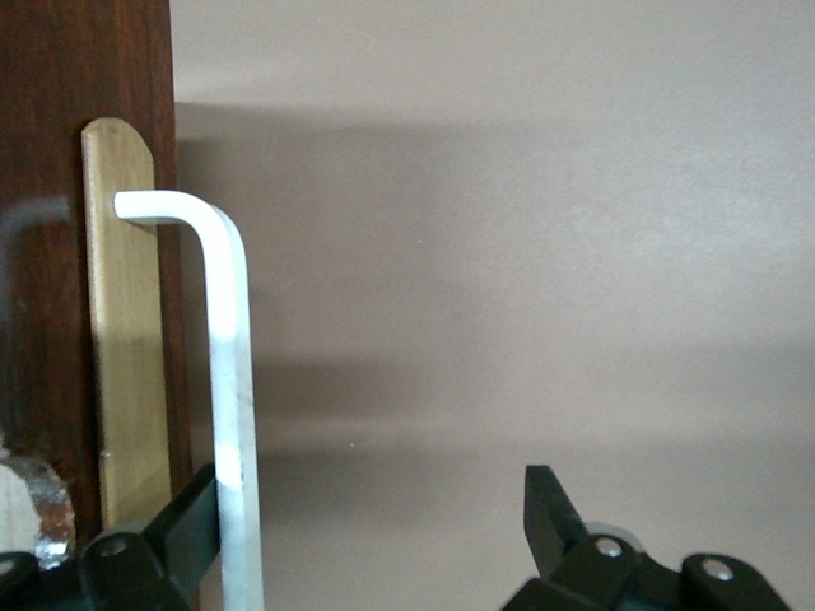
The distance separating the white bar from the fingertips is 11.5 cm.
